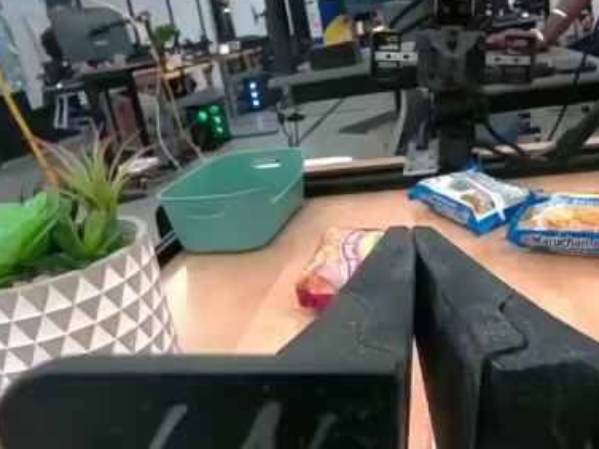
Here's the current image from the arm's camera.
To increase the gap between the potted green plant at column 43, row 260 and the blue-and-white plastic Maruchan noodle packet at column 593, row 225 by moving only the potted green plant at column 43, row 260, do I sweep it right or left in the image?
Left

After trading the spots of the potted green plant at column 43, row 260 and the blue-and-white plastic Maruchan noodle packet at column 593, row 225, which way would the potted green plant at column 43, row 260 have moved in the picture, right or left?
Right

